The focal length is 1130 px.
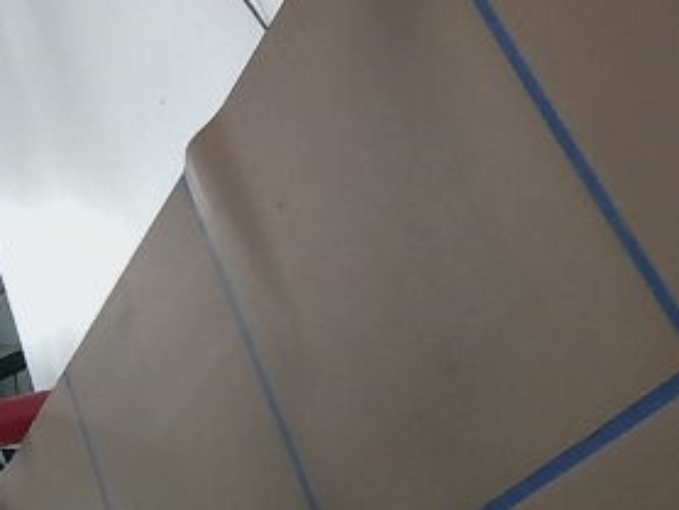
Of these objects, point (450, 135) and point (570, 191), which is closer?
point (570, 191)

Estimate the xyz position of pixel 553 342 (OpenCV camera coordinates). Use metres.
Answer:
(0.124, 0.050, 0.668)

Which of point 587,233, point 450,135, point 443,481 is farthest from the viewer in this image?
point 443,481

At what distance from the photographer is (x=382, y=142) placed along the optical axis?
0.776 m

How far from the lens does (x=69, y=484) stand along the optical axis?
4.414ft

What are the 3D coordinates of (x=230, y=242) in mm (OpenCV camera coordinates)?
(-93, -11, 964)

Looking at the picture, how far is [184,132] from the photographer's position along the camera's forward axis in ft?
4.046

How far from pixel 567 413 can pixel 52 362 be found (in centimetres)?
110.6

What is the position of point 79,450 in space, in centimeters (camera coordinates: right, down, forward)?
(-29.8, 22.3, 130.5)

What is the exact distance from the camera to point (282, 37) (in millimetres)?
863

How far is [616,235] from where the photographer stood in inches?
24.42

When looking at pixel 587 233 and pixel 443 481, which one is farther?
pixel 443 481

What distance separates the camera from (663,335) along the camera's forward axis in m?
0.603

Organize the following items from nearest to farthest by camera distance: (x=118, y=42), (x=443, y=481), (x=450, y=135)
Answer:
(x=450, y=135) → (x=443, y=481) → (x=118, y=42)

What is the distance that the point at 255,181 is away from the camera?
3.013 feet

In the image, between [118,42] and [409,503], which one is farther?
[118,42]

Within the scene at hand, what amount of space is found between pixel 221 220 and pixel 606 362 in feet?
1.410

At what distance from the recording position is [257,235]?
92.8cm

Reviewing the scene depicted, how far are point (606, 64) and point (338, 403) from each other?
360mm

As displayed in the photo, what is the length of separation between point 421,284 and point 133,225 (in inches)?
26.56

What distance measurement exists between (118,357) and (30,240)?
53.8cm

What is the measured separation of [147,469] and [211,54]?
1.412ft

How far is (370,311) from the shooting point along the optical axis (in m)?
0.813
